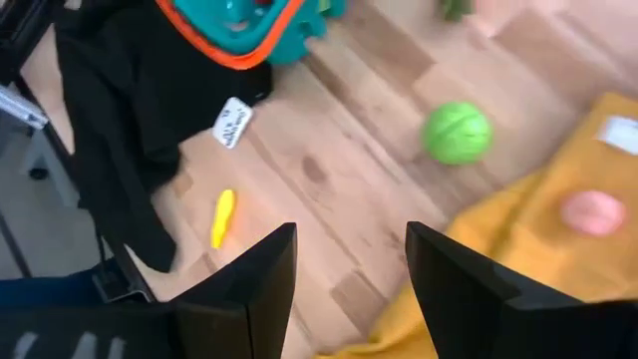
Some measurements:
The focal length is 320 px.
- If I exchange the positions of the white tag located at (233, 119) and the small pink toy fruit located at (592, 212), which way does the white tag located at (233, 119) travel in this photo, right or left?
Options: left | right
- right
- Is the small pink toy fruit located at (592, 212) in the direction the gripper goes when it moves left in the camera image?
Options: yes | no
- no
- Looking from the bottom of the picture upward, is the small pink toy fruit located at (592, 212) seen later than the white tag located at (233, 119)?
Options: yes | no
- no
